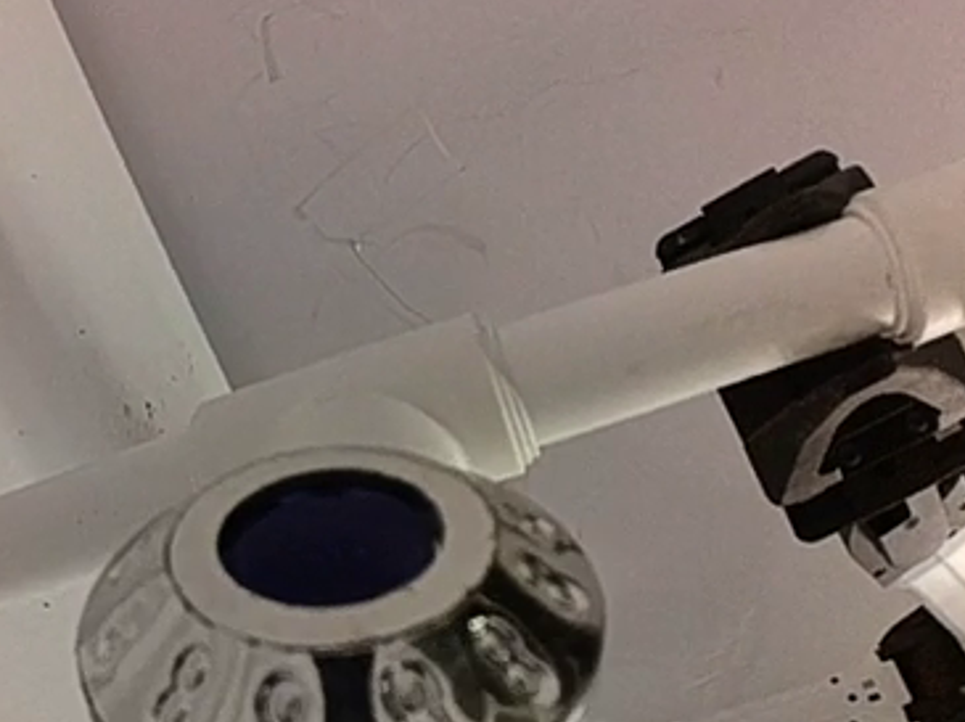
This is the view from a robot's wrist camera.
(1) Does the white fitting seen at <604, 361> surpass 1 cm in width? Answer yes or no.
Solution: Yes.
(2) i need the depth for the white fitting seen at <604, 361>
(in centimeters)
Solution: 16.3
